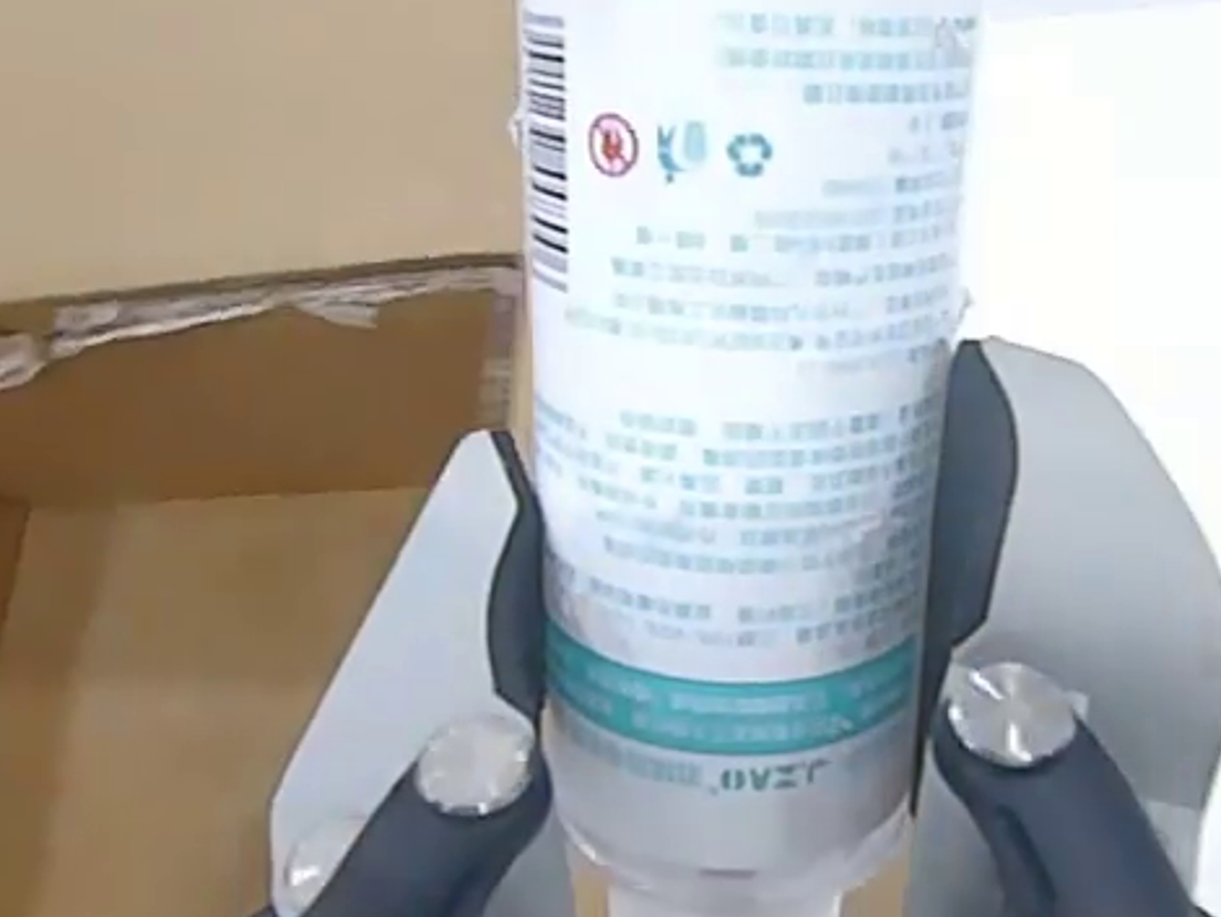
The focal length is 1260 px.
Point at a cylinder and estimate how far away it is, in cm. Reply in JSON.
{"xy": [749, 11], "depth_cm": 8.3}
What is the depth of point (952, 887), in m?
0.09
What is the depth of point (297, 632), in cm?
46.7
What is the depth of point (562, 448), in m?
0.10
